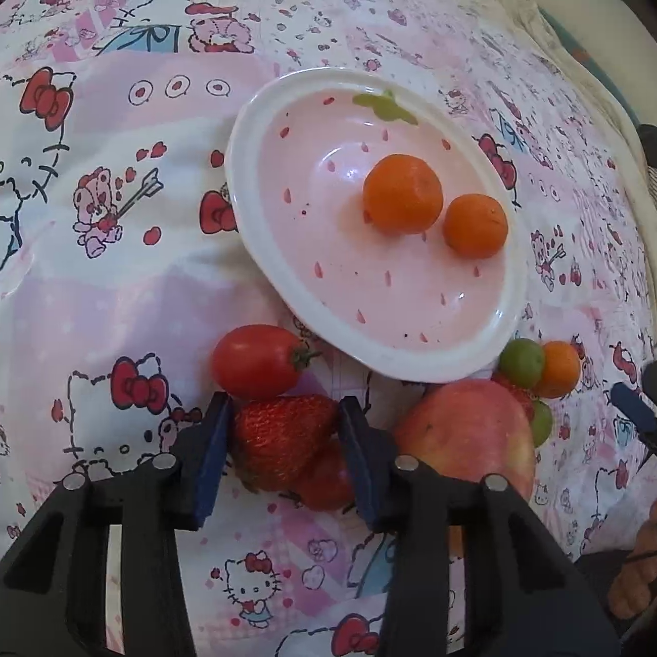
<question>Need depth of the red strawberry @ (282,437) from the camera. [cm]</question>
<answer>Looks like 9.9 cm.</answer>
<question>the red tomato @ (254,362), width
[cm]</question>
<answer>Best guess: 3.1 cm.</answer>
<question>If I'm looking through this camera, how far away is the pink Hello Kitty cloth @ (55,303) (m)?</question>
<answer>Close to 0.098 m.</answer>
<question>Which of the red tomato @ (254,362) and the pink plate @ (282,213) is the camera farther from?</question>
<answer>The pink plate, by depth.</answer>
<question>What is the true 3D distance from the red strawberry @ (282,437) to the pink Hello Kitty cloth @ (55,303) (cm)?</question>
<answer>My estimate is 10.0 cm.</answer>
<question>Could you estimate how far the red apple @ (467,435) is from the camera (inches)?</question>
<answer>Depth: 3.7 in.</answer>
